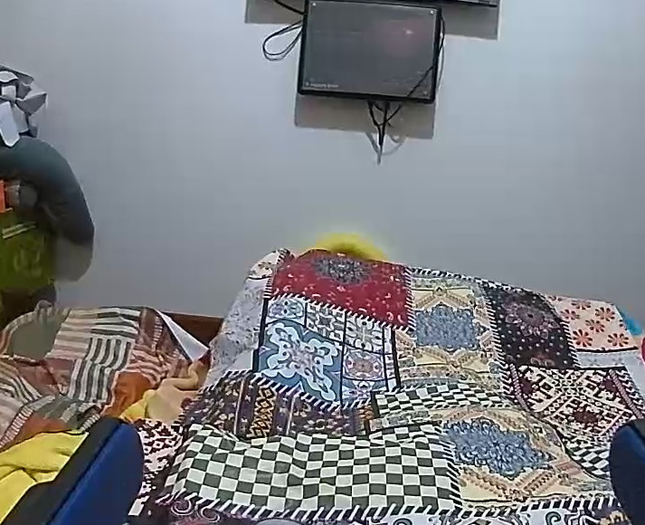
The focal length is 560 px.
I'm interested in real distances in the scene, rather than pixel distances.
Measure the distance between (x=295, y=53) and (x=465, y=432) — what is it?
131.7 cm

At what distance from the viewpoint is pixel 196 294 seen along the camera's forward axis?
1.814 m

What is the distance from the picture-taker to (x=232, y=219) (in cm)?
173.6

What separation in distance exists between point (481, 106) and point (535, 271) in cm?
54.7

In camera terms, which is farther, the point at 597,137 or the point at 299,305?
the point at 597,137

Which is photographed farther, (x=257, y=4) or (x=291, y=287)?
(x=257, y=4)

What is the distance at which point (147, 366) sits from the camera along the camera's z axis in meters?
1.081

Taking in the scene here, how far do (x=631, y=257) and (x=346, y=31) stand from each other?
1.154 metres

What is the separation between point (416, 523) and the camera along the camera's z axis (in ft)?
1.332

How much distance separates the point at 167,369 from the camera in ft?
3.578

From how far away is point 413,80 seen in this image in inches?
58.98

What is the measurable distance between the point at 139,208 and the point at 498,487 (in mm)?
1549

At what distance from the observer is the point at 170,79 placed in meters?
1.637

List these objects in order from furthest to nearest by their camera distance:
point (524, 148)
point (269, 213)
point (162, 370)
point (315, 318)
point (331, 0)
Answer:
point (269, 213), point (524, 148), point (331, 0), point (162, 370), point (315, 318)

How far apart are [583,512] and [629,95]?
1.508 m

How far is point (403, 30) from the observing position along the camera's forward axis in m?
1.465

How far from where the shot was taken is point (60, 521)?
0.078 meters

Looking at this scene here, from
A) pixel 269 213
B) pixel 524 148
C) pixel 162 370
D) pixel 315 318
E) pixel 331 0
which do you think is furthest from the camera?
pixel 269 213

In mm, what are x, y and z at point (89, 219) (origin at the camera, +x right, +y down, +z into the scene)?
(-775, -141, 1725)

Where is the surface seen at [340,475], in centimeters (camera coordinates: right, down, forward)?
(1.4, 18.9, 46.9)

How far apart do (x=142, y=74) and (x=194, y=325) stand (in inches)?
36.38

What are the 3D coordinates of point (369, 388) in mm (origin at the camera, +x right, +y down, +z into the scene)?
(65, 179, 776)

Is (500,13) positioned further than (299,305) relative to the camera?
Yes
